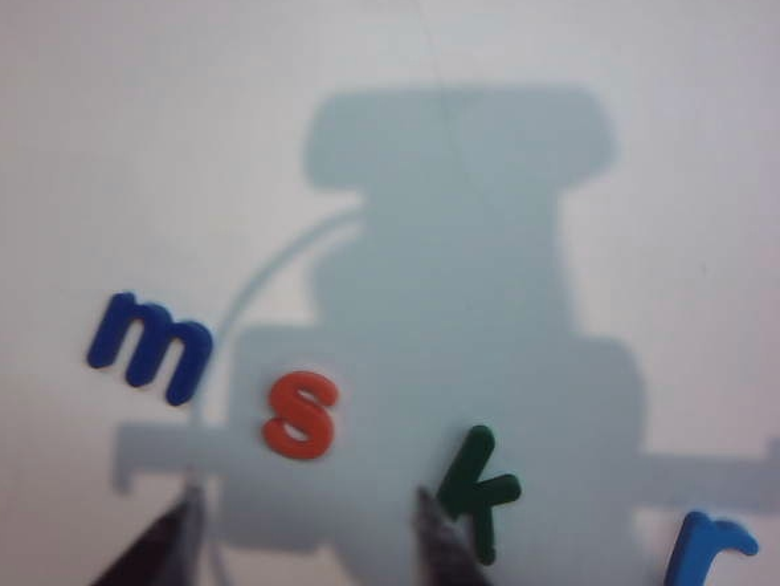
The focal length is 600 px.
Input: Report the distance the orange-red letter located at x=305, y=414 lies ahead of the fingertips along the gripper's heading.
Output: 0.060 m
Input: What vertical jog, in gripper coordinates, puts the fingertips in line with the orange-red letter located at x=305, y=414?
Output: down 0.042 m
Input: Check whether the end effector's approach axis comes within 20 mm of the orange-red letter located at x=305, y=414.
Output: no
